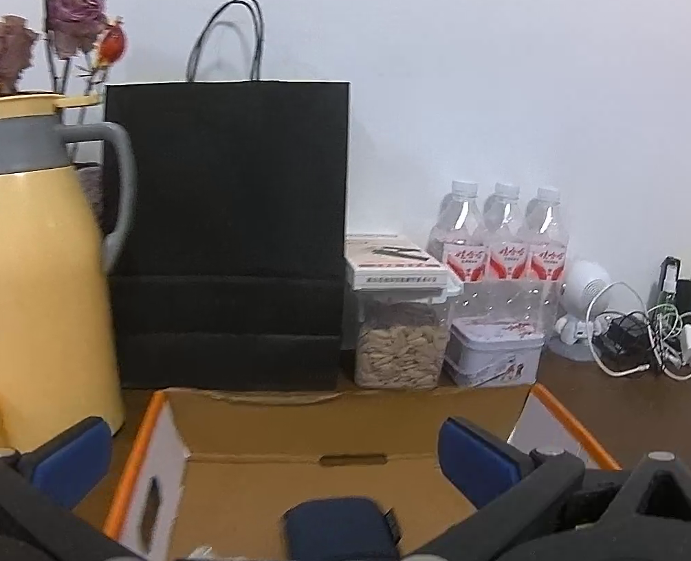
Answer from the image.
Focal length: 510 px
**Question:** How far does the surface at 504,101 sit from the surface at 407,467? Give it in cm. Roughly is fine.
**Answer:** Roughly 48 cm.

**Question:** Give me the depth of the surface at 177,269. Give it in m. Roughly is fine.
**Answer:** 0.51 m, roughly.

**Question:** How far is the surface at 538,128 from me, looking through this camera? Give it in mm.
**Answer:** It's roughly 650 mm from the lens.

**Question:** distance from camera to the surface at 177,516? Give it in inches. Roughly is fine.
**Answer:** Roughly 14 in from the viewpoint.

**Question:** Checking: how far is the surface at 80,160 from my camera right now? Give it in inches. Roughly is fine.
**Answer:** Its depth is about 22 in.

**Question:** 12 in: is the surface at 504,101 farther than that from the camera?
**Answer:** Yep.

